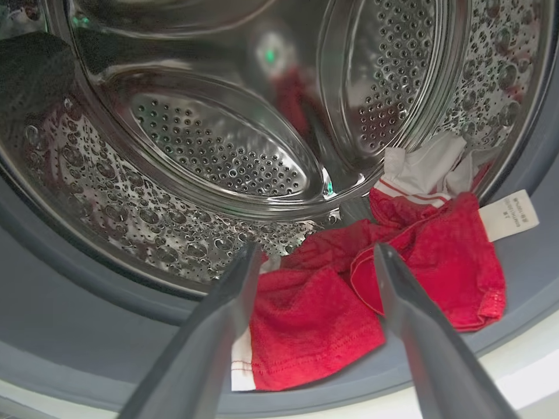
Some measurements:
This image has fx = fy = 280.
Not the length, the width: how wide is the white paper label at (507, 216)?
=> 3.2 centimeters
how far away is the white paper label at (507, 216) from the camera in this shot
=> 18.1 centimeters
